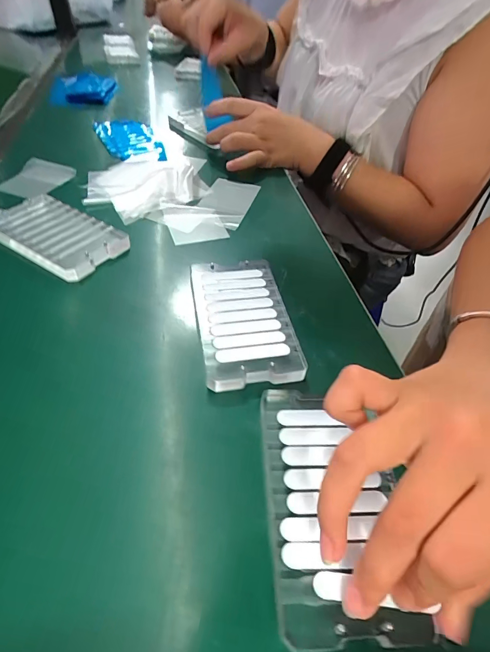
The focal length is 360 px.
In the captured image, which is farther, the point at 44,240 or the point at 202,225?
the point at 202,225

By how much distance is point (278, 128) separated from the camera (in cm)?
44.8

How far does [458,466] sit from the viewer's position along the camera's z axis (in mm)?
135

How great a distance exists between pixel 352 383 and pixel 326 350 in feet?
0.360

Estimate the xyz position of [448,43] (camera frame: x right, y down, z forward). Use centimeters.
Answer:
(20.6, -28.6, 36.6)

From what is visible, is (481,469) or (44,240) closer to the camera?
(481,469)

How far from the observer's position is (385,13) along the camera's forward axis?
1.423 feet

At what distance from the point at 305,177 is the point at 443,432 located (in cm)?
42.7

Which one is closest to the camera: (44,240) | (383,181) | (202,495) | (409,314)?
(44,240)

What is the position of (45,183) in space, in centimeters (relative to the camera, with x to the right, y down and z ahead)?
(-22.5, -16.1, 41.0)

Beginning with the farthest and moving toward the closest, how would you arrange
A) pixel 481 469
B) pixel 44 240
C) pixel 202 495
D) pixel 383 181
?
pixel 383 181, pixel 202 495, pixel 44 240, pixel 481 469

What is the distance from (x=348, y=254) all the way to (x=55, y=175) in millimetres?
436

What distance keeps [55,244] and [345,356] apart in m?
0.263

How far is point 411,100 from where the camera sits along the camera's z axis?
16.38 inches

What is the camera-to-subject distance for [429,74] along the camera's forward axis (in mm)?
392

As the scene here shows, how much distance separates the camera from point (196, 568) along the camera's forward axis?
1.054 ft

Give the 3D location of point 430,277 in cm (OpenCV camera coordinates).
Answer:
(44.7, -11.7, 87.4)

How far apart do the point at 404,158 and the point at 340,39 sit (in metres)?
0.182

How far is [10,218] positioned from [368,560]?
38.6 cm

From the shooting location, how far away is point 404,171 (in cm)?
45.2

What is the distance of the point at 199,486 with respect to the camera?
37.2 centimetres

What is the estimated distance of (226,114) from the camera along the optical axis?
17.86 inches

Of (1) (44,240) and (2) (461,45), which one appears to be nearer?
(1) (44,240)
